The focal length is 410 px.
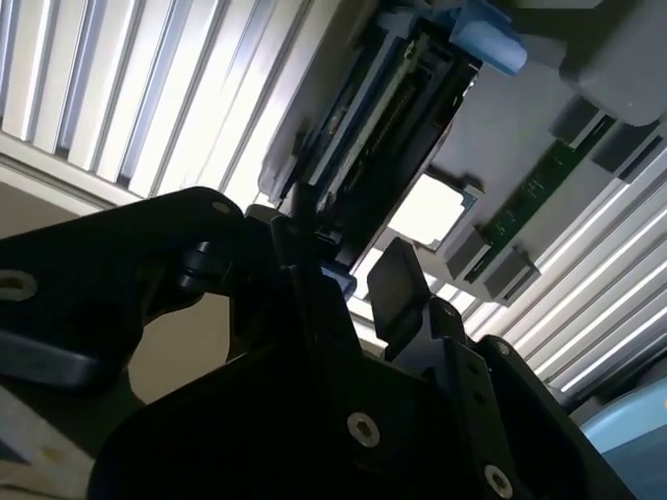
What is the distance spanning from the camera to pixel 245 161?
0.270 meters

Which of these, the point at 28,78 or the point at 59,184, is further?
the point at 59,184

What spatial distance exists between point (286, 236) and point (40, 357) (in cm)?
6.4

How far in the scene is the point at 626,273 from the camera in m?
0.312

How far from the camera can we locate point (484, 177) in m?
0.263

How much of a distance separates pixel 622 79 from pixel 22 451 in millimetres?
148

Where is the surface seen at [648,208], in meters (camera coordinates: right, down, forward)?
(0.219, -0.027, 0.282)

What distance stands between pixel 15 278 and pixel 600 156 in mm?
287

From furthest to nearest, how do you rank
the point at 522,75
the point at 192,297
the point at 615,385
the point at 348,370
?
the point at 615,385 > the point at 522,75 > the point at 192,297 > the point at 348,370

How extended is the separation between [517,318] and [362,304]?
129 mm

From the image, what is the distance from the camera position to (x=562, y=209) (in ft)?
0.905

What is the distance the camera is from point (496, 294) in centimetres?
29.2

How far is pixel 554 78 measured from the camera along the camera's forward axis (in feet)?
0.761

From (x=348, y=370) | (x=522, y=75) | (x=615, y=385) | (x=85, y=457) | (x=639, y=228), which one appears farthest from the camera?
(x=615, y=385)

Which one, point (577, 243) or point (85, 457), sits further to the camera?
point (577, 243)

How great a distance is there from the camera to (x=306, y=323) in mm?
83

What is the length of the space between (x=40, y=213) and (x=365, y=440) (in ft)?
1.043

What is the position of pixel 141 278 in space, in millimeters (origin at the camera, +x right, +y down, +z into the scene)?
(-37, 6, 79)

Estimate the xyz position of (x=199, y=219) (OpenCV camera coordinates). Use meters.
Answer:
(-0.031, -0.007, 0.098)

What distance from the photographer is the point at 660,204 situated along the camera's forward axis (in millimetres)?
280

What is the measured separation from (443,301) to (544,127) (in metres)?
0.178

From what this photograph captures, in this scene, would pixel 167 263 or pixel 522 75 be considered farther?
pixel 522 75

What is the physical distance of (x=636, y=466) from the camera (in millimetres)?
390
